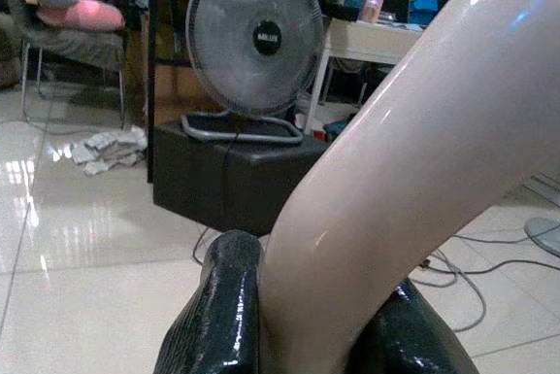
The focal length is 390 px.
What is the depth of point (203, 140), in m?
1.170
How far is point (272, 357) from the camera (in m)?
0.072
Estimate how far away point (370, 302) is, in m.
0.062
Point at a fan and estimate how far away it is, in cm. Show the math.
Location: (254, 49)
Edges: (193, 67), (313, 72)
Size in the image = √((313 - 193)² + (72 - 67)²) = 120 px
Real size ≈ 36.7 cm
Depth = focal length × real size / size in the image = 390 × 36.7 / 120 = 119.3 cm
